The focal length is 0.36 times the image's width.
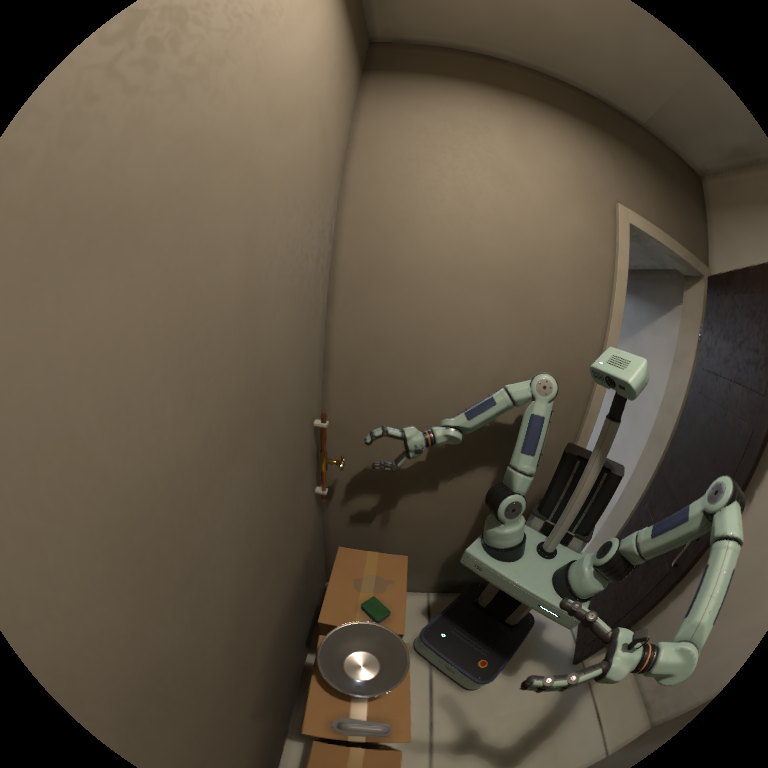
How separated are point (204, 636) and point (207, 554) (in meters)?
0.174

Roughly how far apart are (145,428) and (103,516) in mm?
113

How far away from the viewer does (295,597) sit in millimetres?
800

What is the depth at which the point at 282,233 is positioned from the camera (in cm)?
49.1

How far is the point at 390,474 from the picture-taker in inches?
44.67

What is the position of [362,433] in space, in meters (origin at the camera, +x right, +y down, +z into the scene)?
(-0.086, 0.197, 1.081)

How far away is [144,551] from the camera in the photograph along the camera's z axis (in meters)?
0.193

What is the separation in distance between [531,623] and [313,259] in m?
1.977

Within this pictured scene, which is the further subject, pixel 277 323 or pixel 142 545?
pixel 277 323

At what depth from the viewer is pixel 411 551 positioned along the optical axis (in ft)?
4.242

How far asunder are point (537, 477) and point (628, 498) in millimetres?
995

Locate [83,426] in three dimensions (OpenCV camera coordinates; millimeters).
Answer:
(-266, 38, 136)

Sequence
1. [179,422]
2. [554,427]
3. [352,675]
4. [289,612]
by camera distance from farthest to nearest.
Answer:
[554,427]
[289,612]
[352,675]
[179,422]

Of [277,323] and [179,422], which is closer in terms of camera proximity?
[179,422]

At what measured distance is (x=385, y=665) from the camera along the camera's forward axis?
52.8 centimetres

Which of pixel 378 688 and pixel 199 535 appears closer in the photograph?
pixel 199 535

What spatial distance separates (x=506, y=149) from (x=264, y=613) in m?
1.714

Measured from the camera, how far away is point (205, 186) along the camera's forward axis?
0.235 m

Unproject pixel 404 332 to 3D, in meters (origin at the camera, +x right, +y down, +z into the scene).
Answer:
(0.072, -0.180, 0.949)

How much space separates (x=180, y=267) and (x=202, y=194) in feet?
0.336

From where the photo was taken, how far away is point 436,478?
1.128m

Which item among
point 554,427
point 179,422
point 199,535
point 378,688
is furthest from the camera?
point 554,427

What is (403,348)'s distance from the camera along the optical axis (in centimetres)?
96.7
